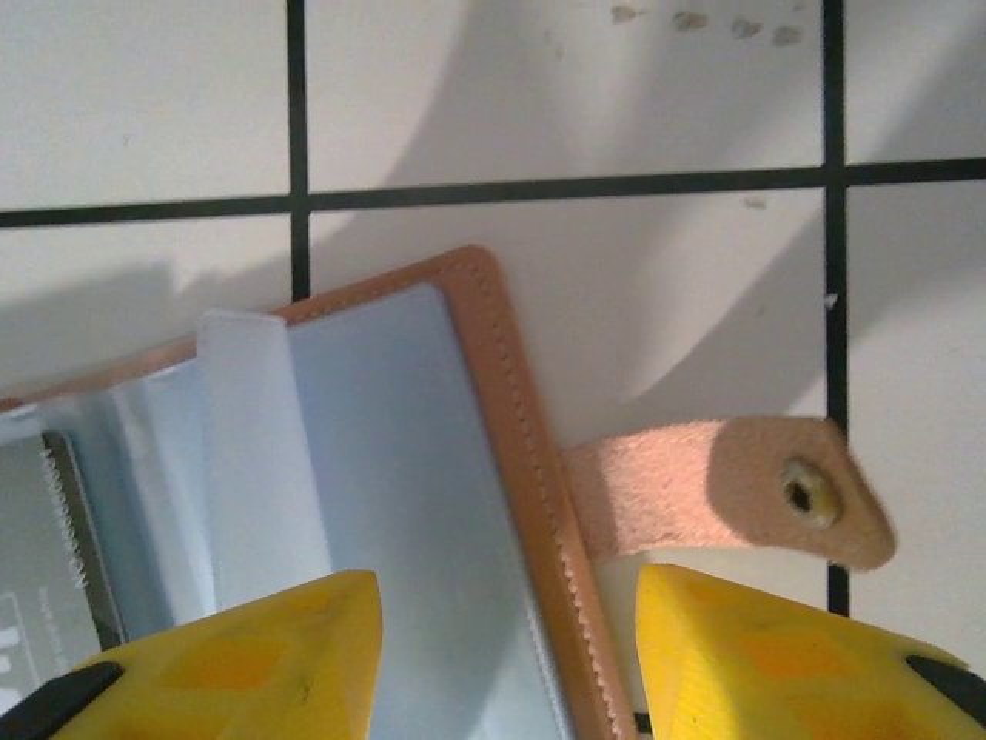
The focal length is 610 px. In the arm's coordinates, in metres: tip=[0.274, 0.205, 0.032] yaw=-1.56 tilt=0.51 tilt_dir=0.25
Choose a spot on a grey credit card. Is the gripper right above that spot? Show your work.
Grey credit card: at (59, 617)
Going straight down, the gripper lands at: (519, 563)
Gap right in the picture ≈ -0.087 m
Gap up in the picture ≈ -0.009 m
Picture right, in the arm's axes = (cos(yaw), sin(yaw)) = (cos(-1.56), sin(-1.56)) = (0.011, -1.000)
Picture up, in the arm's axes = (-sin(yaw), cos(yaw)) = (1.000, 0.011)
Move = gap right × picture right + gap up × picture up = -0.087 × (0.011, -1.000) + (-0.009) × (1.000, 0.011) = (-0.010, 0.087) m
Goal = tip + move = (0.274, 0.205) + (-0.010, 0.087) = (0.264, 0.292) m
Length of the move = √((-0.010)² + 0.087²) = 0.088 m
Lined up (within 0.02 m)? 0.088 ≥ 0.02, so no
